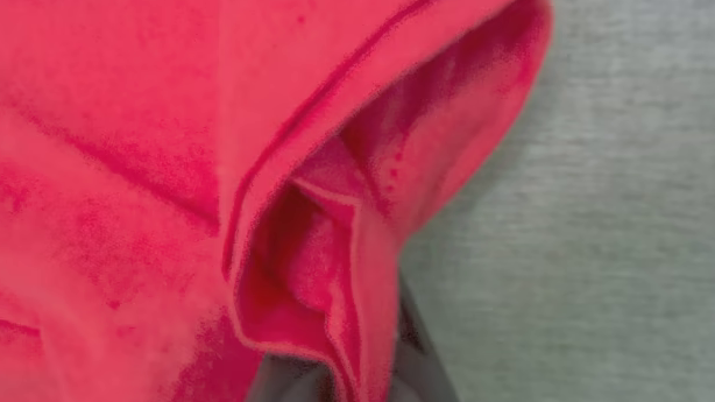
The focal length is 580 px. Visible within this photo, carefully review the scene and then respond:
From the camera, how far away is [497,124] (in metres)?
0.113

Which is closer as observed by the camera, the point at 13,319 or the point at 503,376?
the point at 503,376

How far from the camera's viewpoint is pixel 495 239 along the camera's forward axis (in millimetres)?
116

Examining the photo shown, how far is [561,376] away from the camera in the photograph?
11.2 centimetres

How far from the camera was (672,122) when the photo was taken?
110 mm

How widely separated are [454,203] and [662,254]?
0.131 ft

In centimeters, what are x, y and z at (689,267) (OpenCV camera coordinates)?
(6.2, 1.2, 10.8)

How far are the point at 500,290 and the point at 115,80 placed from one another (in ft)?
0.324

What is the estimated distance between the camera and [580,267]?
0.368 ft

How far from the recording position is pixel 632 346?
0.109m

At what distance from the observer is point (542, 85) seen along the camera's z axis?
11.5 centimetres

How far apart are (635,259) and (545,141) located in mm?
28

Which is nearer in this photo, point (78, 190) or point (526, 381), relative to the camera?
point (526, 381)

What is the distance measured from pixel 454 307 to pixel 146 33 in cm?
9.2

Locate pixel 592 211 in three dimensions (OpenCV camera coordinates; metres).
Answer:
(0.045, 0.002, 0.112)

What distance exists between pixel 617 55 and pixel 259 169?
73 mm

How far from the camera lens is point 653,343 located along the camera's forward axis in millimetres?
109

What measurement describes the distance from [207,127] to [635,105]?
0.289 feet

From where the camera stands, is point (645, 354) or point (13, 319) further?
point (13, 319)

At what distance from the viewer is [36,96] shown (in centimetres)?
14.0

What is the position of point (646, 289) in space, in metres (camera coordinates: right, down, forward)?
(0.055, 0.017, 0.109)
